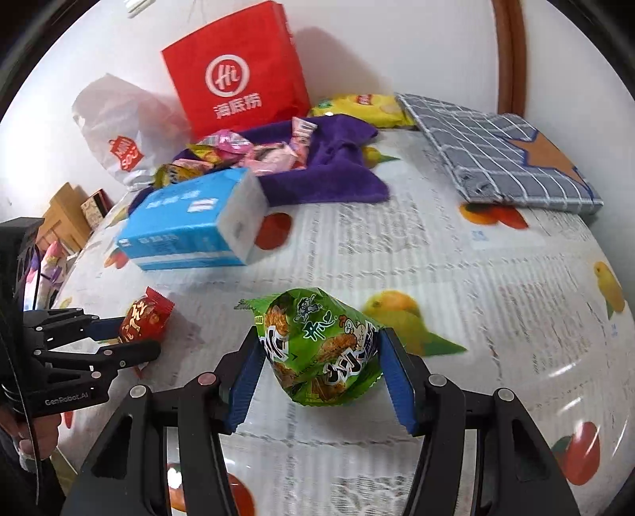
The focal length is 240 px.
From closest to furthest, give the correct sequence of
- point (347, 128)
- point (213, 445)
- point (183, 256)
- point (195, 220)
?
point (213, 445) → point (195, 220) → point (183, 256) → point (347, 128)

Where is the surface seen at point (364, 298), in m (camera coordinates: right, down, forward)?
(0.029, 0.020, 0.170)

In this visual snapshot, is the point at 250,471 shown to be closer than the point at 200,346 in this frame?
Yes

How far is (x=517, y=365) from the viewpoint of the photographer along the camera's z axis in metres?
0.11

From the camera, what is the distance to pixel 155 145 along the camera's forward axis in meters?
0.37

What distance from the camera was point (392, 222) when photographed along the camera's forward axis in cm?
21.3

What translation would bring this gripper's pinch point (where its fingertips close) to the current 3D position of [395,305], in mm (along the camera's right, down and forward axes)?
(49, -12, 32)

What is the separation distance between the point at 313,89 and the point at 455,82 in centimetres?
31.9

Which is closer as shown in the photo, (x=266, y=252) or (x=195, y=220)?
(x=195, y=220)

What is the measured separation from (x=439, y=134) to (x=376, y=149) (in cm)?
9.4

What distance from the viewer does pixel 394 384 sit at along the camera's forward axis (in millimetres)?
85

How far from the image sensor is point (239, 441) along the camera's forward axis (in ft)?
0.38

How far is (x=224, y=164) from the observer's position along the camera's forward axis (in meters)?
0.33

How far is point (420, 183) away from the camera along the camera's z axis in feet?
0.80

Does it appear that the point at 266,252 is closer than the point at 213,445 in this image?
No

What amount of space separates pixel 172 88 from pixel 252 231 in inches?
20.79

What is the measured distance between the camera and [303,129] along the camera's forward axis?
32.8 cm

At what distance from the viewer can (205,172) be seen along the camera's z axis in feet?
1.07

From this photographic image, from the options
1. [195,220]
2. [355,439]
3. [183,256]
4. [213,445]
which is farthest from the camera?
[183,256]

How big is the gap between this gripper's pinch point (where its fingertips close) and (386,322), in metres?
0.05

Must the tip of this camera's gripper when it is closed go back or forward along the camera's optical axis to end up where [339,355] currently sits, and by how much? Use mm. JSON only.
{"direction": "back", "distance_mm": 28}

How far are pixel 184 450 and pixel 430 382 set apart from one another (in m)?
0.08

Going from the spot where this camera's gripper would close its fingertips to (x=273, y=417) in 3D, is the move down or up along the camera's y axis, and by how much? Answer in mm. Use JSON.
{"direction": "down", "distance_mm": 50}

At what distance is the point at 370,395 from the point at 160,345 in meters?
0.17

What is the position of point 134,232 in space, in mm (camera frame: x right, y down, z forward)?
(-190, -38, 192)

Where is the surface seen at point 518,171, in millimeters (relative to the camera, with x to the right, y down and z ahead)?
(233, -117, 202)

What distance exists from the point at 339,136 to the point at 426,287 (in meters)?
0.25
